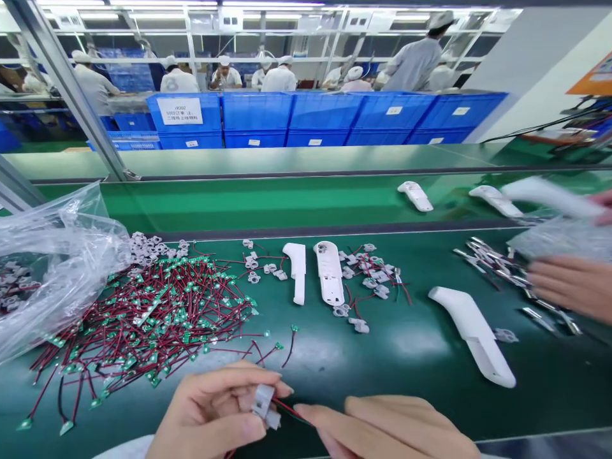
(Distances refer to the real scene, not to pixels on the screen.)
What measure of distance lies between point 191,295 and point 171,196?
50.1 cm

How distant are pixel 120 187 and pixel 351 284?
74.9cm

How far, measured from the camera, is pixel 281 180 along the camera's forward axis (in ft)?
2.172

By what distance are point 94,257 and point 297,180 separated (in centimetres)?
61.4

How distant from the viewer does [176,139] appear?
136.9 cm

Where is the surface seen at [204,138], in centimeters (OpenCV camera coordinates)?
(-80.0, -99.6, 145.2)

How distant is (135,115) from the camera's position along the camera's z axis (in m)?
1.832

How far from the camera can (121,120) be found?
177.9 centimetres

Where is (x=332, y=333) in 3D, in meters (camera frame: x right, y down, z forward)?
(0.032, 0.192, 0.309)

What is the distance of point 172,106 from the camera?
1.163 m

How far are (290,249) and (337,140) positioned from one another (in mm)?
1915

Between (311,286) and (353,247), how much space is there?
154mm

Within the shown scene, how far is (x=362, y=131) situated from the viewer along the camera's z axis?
1.970m

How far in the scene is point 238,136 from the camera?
155.1 cm

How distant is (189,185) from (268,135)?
1377mm

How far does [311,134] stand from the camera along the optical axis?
179.4 centimetres

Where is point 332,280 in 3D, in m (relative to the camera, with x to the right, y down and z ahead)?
(0.037, 0.109, 0.358)

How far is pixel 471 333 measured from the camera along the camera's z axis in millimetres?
346
